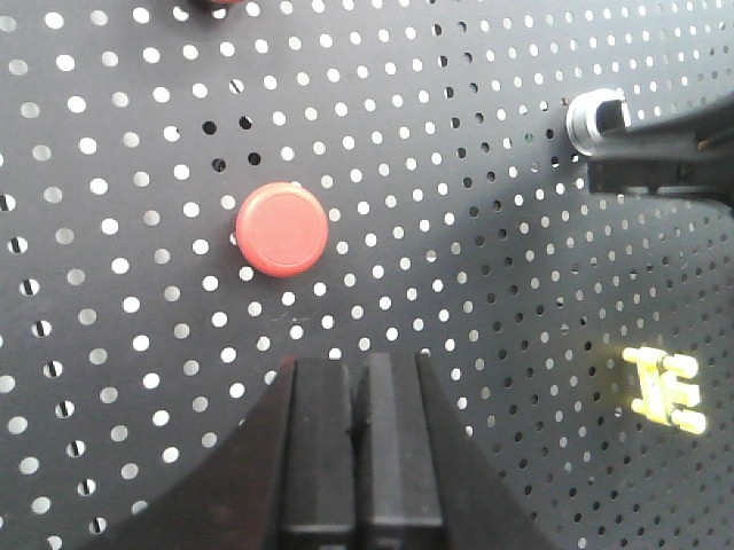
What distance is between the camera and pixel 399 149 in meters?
0.287

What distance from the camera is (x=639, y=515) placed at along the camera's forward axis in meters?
0.375

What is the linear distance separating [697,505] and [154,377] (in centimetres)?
38.7

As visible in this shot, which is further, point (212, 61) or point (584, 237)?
point (584, 237)

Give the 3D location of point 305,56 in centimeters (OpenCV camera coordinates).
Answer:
(-2.2, -9.0, 26.4)

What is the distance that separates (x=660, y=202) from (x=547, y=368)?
14.4cm

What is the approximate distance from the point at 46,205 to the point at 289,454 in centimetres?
17.9

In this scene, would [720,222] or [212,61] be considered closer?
[212,61]

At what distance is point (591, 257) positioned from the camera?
0.352m

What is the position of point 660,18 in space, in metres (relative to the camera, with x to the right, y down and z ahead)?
(0.204, -0.155, 0.380)

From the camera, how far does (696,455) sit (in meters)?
0.400

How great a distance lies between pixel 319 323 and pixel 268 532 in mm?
207

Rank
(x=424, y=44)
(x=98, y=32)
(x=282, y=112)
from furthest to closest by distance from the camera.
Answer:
1. (x=424, y=44)
2. (x=282, y=112)
3. (x=98, y=32)

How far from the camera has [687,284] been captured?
0.397 metres

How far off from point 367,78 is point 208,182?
9.5 centimetres

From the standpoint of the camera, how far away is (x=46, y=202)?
218mm

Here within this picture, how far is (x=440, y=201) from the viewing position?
0.980 feet

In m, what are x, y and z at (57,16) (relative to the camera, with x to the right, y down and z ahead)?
(-0.114, -0.091, 0.220)

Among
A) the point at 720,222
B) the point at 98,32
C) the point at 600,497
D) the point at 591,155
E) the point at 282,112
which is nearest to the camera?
the point at 98,32

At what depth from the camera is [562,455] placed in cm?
34.4

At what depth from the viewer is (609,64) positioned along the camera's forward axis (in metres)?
0.358

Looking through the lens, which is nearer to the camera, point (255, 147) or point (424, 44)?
point (255, 147)
